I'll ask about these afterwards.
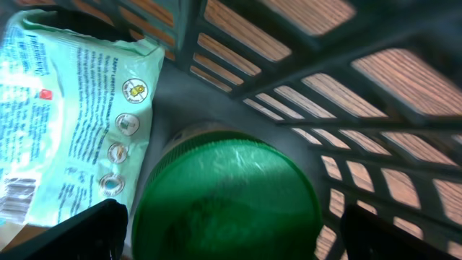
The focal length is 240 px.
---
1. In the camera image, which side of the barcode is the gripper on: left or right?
right
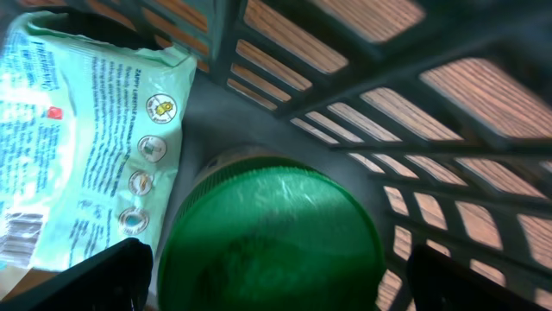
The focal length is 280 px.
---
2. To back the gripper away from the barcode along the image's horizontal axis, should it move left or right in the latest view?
right
